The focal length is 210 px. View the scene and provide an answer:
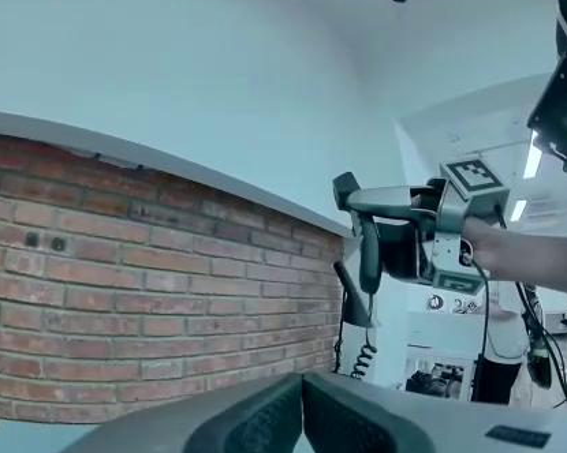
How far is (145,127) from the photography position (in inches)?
16.73

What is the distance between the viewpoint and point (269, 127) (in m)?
0.668

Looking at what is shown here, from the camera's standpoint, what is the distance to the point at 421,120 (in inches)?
41.33

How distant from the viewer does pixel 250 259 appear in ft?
2.222

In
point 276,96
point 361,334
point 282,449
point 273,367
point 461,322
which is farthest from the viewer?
point 461,322

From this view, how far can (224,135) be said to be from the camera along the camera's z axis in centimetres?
55.4

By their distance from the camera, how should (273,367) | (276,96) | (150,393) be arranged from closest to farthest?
(150,393)
(273,367)
(276,96)

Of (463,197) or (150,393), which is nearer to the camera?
(463,197)

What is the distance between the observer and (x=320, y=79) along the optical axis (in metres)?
0.962

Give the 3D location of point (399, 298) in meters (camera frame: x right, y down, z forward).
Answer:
(0.606, 0.358, 0.927)

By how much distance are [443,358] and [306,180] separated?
1.373 m

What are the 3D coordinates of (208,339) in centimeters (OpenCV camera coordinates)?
(-22.4, 31.7, 52.3)

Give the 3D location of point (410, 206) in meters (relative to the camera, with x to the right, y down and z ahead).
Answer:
(0.140, -0.026, 0.208)

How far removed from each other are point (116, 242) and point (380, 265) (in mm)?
578

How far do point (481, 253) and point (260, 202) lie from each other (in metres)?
0.603

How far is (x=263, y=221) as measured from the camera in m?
0.743

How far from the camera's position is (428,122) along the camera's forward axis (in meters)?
1.046

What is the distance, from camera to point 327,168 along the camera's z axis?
82.2cm

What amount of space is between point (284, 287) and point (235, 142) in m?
0.509

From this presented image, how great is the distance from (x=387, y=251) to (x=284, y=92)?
0.770 meters

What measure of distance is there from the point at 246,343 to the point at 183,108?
0.701 metres

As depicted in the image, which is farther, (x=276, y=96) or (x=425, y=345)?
(x=425, y=345)

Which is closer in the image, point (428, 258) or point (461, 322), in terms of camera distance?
point (428, 258)
